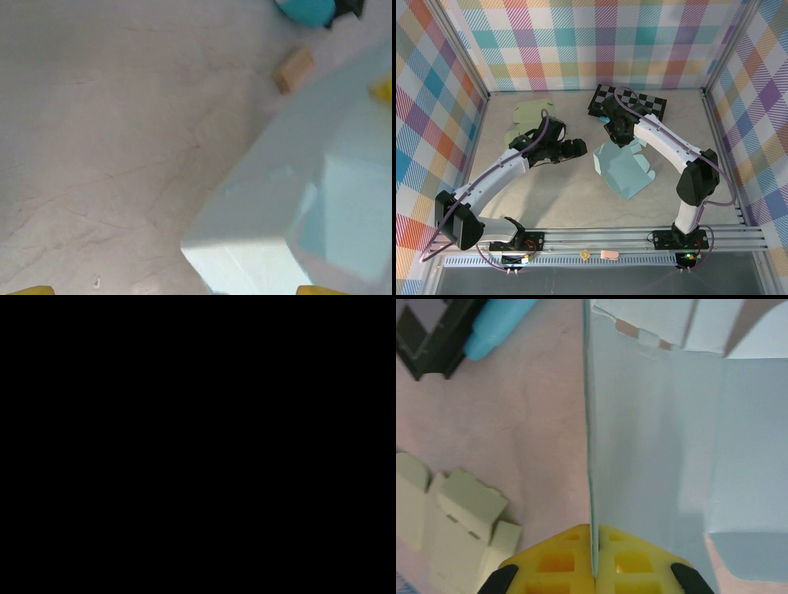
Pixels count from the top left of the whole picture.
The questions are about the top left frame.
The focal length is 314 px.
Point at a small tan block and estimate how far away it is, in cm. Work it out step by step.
Location: (293, 69)
Endpoints: (284, 59), (304, 79)
Apparent size = √((304 - 284)² + (79 - 59)²) = 28 px
Real size ≈ 3.4 cm
Depth = focal length · real size / apparent size = 314 · 3.4 / 28 = 38.1 cm
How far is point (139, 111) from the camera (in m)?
0.280
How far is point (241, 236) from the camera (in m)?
0.156
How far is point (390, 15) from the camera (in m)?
0.503
